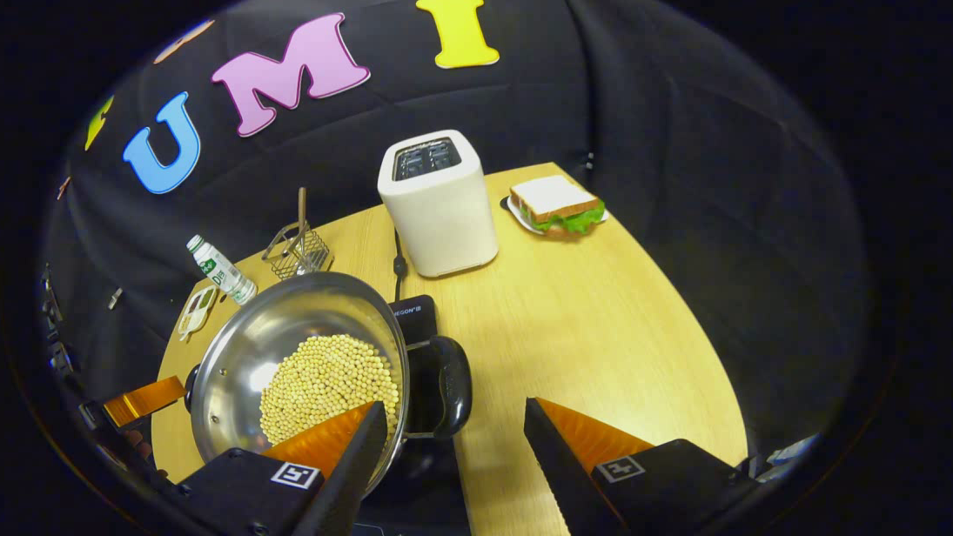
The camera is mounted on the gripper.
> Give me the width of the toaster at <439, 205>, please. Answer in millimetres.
113
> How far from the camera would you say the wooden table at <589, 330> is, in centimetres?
27.4
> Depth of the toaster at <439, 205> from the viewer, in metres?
0.295
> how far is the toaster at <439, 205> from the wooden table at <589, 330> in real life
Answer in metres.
0.224
